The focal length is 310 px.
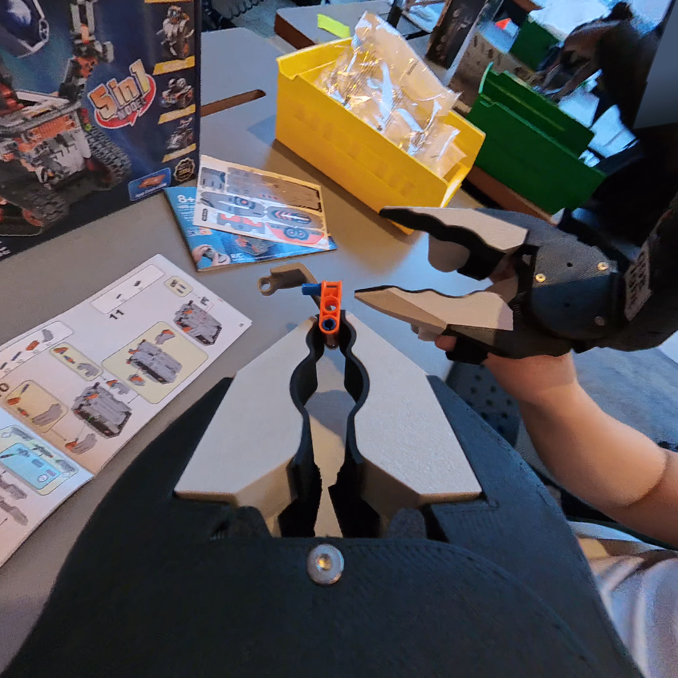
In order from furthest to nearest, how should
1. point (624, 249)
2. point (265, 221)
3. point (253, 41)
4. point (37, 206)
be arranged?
point (624, 249) > point (253, 41) > point (265, 221) > point (37, 206)

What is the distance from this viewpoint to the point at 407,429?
7.8 cm

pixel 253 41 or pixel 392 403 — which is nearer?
pixel 392 403

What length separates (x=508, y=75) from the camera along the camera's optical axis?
68.2cm

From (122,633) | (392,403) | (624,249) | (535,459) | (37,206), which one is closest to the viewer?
(122,633)

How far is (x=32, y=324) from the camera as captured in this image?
26.3 centimetres

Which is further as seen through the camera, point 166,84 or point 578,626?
point 166,84

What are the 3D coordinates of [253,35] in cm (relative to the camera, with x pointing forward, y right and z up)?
(63.6, -17.3, 60.2)

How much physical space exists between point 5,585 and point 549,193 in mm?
899

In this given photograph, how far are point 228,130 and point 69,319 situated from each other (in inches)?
14.30

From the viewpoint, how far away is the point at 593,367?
5.579ft

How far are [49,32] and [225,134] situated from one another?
28.1 cm

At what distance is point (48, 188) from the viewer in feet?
0.879

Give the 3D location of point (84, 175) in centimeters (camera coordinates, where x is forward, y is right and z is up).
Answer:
(28.5, -23.2, 14.8)

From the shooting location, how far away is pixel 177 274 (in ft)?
1.089

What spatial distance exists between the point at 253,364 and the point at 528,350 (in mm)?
170

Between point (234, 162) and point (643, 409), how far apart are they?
2220 mm

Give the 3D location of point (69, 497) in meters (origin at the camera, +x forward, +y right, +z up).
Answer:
(0.212, -0.188, -0.111)

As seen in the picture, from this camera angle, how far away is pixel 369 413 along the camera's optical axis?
3.24 inches

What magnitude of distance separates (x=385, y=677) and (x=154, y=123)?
41.2 centimetres

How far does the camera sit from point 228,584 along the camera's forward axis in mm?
47

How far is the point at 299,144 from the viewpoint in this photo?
48.8cm

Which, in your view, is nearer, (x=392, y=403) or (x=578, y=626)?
(x=578, y=626)
